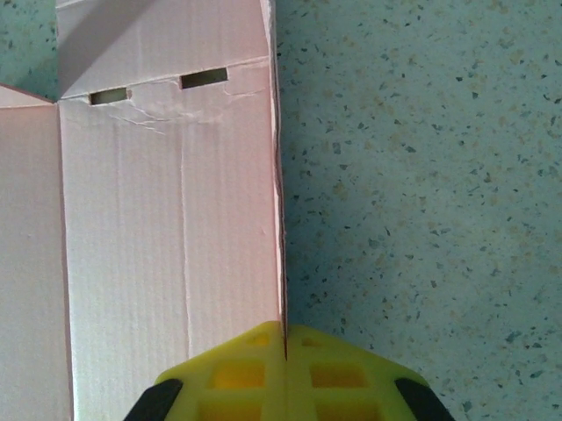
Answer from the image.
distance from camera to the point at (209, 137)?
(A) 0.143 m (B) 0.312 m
A
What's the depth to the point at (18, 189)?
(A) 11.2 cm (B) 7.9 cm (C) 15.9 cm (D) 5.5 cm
C
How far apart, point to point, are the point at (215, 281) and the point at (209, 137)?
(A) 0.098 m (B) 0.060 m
B
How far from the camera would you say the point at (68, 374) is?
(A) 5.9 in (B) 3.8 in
A
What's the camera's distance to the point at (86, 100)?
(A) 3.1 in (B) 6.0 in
B
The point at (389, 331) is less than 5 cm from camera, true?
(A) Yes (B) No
B
